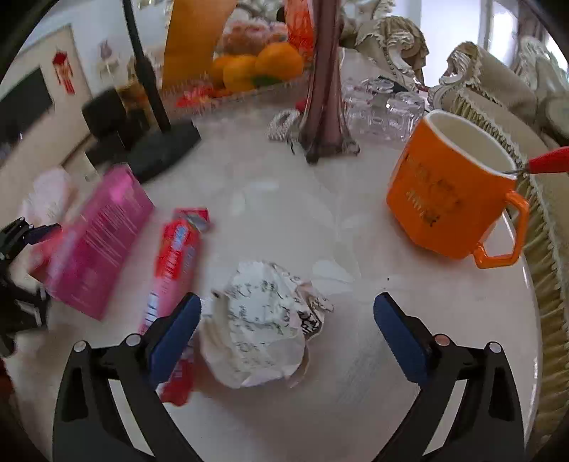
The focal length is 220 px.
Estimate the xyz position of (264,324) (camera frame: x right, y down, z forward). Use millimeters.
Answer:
(-10, 39, 87)

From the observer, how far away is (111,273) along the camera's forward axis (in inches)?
5.27

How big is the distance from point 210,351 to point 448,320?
145 millimetres

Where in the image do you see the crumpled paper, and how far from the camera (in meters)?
(263, 320), 0.088 meters

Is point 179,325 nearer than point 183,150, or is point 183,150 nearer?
point 179,325

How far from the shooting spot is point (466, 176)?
8.5cm

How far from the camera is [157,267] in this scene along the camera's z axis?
0.400ft

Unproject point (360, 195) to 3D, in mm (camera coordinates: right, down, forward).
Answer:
(60, -32, 175)

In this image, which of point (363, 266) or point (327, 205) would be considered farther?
point (327, 205)

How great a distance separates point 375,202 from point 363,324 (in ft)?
0.33

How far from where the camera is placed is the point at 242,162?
8.36 inches

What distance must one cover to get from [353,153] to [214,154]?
15.2cm

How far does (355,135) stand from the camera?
224 millimetres

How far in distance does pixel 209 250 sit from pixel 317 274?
0.08m

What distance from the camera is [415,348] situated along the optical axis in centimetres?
6.4

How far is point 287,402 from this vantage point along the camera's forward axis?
93 mm

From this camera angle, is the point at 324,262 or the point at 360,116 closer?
the point at 324,262

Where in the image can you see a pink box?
(95, 238)

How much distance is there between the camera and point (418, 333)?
0.225 ft
